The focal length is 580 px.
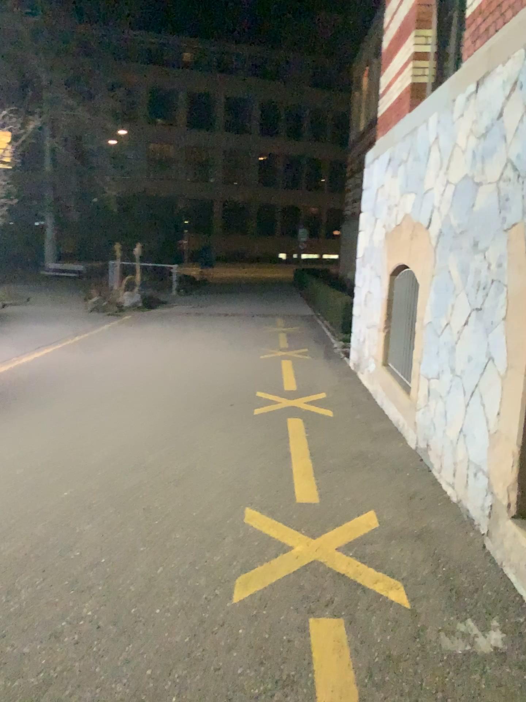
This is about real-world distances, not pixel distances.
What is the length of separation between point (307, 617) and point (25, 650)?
1141mm

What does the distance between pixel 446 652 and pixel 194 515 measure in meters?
1.63

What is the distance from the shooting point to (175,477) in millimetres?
4035

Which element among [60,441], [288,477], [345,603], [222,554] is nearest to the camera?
[345,603]

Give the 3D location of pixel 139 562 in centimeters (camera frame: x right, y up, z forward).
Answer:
(-61, -110, 291)

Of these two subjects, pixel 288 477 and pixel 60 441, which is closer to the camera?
pixel 288 477

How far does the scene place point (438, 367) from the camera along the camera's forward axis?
4266 mm

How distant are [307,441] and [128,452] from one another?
1.44 meters

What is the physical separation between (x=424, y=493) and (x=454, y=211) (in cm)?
188

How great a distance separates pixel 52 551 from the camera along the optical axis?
301 cm

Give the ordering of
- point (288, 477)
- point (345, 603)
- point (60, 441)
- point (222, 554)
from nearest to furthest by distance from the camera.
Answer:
1. point (345, 603)
2. point (222, 554)
3. point (288, 477)
4. point (60, 441)

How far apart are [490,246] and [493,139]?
61 centimetres

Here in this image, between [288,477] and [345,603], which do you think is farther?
[288,477]

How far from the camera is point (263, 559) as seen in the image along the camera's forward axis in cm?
294

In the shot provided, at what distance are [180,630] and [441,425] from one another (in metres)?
2.46

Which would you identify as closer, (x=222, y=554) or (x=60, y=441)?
(x=222, y=554)

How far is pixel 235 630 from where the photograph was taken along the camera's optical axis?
2385 mm

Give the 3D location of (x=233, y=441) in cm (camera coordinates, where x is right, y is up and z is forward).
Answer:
(-24, -81, 481)

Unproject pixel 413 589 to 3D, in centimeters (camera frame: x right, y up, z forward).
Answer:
(71, -115, 270)

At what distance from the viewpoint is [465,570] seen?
112 inches

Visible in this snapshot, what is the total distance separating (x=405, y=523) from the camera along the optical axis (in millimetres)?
3354

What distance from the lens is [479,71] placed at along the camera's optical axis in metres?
3.59

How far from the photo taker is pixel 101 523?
3.32 meters
